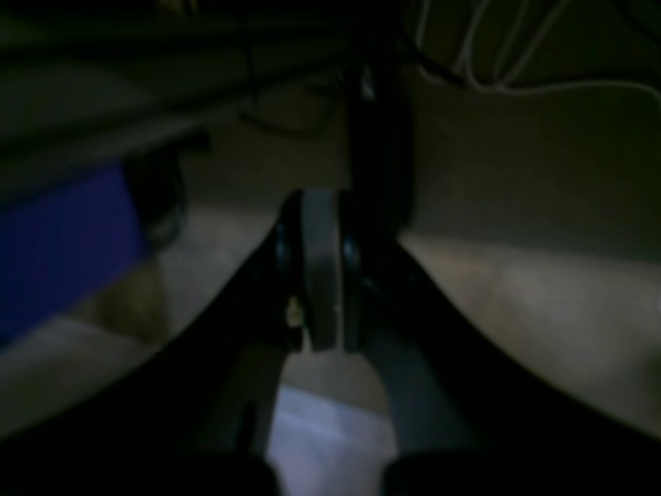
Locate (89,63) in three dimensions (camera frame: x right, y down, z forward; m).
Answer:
(-0.110, -0.084, 0.172)

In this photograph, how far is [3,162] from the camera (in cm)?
14.5

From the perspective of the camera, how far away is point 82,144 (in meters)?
0.17

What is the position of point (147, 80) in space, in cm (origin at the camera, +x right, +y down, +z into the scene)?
(-9.8, -8.9, 20.1)

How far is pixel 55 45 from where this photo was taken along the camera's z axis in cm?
16.0

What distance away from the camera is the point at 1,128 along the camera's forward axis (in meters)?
0.14

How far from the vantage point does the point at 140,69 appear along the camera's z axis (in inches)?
7.71

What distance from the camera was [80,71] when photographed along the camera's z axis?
168mm

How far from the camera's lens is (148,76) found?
201mm

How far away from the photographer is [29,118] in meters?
0.15

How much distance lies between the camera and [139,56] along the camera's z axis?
195 mm

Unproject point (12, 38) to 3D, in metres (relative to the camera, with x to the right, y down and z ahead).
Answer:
(-0.124, -0.082, 0.146)
